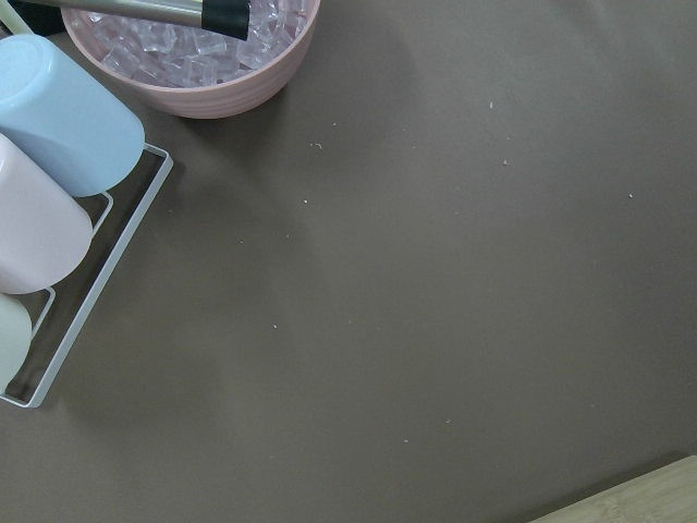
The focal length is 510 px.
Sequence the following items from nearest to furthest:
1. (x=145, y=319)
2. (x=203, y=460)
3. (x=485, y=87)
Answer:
(x=203, y=460) < (x=145, y=319) < (x=485, y=87)

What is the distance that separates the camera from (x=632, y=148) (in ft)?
1.516

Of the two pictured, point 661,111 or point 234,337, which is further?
point 661,111

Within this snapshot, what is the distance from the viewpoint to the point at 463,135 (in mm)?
461

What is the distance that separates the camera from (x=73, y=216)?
1.065ft

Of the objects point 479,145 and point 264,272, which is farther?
point 479,145

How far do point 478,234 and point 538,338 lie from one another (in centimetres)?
9.8

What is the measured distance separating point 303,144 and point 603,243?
0.276 meters

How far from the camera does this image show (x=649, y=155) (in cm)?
46.1

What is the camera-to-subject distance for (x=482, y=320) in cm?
41.3

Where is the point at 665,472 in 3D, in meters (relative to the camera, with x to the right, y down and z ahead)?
(0.233, 0.153, 0.368)

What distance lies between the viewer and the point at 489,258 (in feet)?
1.404

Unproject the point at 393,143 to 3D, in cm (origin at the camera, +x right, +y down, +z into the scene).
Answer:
(4.1, -10.9, 45.7)

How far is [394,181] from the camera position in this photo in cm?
44.6

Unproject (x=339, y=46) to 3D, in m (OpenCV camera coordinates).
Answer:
(-0.009, -0.209, 0.486)

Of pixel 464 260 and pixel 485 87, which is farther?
pixel 485 87

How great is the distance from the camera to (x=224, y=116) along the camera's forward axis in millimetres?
415

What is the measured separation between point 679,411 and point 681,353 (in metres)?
0.046

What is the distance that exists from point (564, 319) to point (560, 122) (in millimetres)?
185

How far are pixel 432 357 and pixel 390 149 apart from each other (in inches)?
7.38

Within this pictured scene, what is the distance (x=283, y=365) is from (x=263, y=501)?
0.099 meters

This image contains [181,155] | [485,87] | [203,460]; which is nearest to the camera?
[203,460]

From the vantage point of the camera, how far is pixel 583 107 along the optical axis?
0.473m
